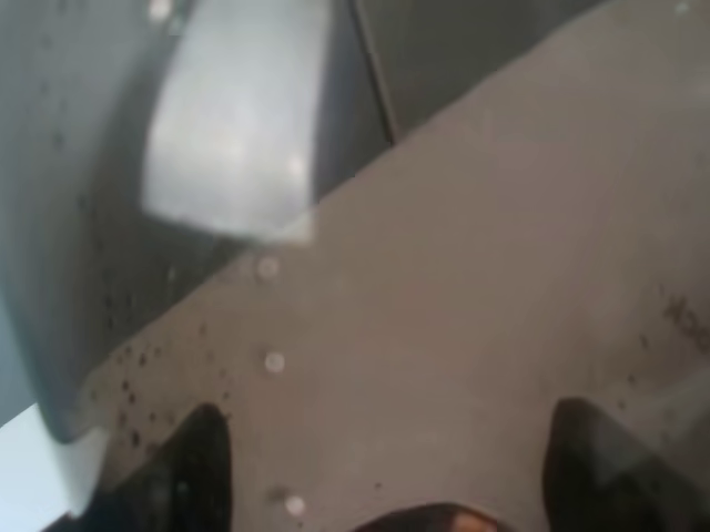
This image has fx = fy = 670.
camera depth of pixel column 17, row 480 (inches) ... 11
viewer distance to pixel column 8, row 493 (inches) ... 11
